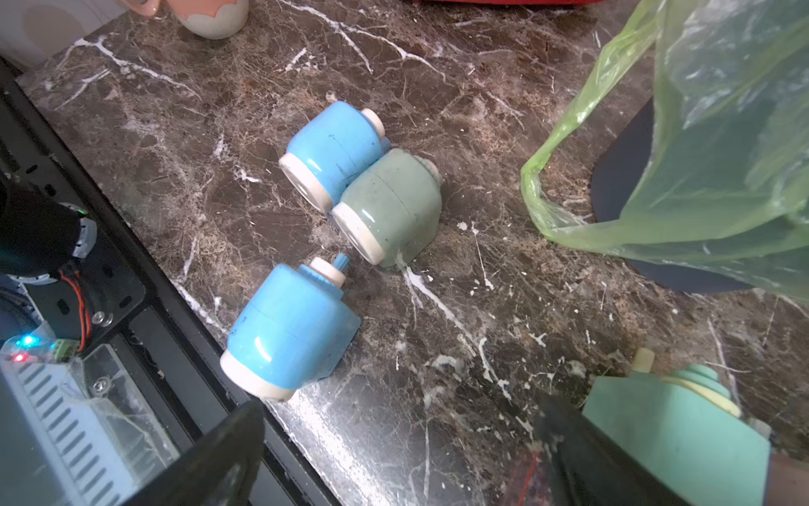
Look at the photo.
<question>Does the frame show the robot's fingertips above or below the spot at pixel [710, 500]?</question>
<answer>above</answer>
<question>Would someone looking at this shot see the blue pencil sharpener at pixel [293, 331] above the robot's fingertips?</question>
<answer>yes</answer>
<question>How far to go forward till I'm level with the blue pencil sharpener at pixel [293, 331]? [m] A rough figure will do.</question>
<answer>0.06</answer>
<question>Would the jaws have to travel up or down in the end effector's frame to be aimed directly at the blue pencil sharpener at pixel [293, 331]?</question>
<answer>down</answer>
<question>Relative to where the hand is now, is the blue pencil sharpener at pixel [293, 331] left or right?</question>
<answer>left</answer>
